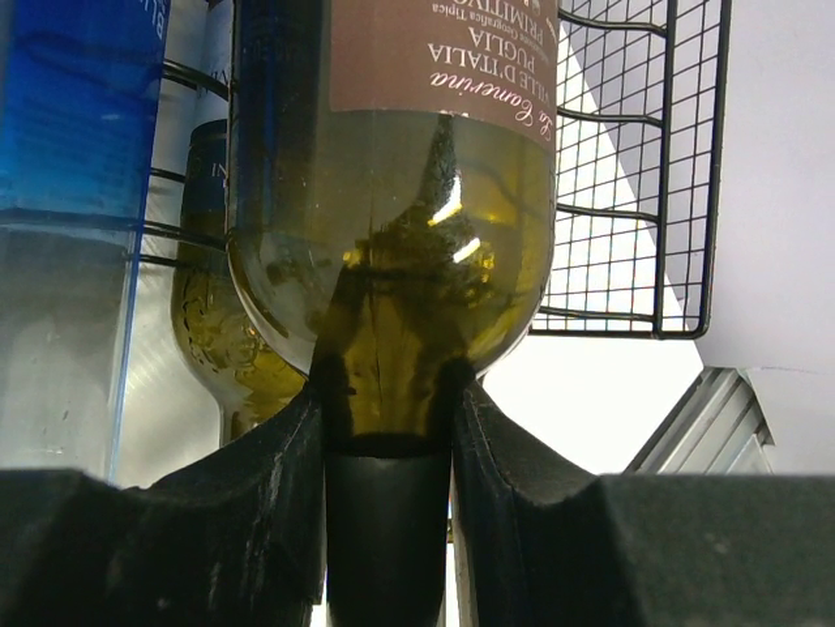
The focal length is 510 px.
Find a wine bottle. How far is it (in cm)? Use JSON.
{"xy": [393, 137], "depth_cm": 9.9}
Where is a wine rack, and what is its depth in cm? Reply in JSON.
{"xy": [642, 68], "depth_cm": 35.7}
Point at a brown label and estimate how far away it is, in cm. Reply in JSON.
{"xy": [476, 59], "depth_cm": 10.3}
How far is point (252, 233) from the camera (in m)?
0.110
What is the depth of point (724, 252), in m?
0.400
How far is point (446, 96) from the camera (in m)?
0.100
